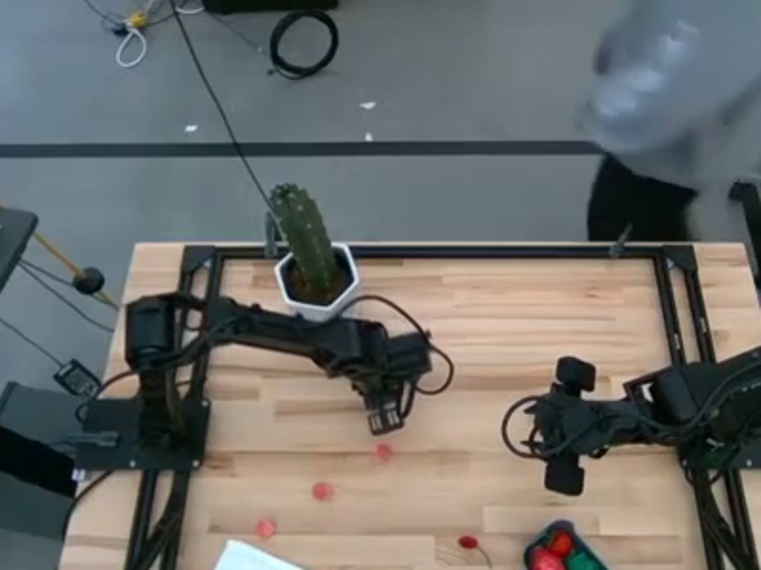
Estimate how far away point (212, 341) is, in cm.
71.3
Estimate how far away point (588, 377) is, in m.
0.865
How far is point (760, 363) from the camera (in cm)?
68.8
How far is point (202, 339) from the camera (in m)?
0.699
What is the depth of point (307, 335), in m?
0.786
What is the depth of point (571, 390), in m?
0.859
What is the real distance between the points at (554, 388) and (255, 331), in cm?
41.5
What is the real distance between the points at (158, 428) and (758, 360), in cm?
81.4
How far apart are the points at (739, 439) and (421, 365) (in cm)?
48.7
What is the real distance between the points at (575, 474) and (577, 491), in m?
0.023
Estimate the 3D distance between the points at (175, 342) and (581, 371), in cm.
53.2
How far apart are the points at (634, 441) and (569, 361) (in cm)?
14.9
